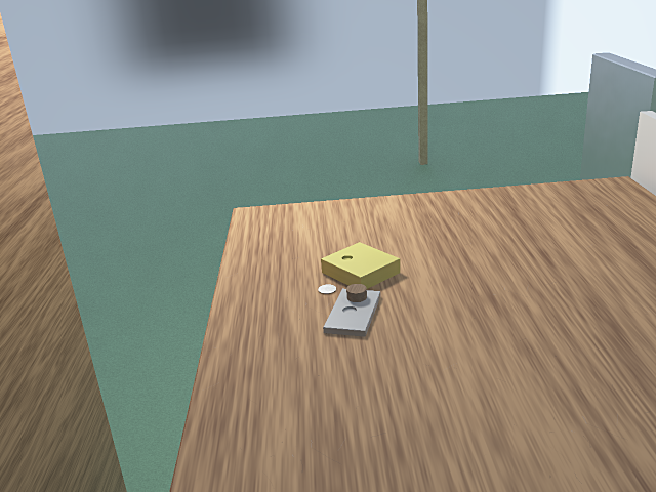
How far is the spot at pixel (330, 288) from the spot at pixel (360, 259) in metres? 0.060
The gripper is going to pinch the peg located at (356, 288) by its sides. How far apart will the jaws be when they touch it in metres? 0.025
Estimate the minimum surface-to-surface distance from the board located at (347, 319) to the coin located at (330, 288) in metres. 0.011
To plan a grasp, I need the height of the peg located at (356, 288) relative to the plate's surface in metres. 0.013
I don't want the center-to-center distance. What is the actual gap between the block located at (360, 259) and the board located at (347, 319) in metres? 0.009
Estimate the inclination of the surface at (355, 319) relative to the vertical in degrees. 89
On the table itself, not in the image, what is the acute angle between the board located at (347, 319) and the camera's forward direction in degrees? 17
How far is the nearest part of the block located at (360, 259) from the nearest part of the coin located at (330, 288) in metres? 0.015
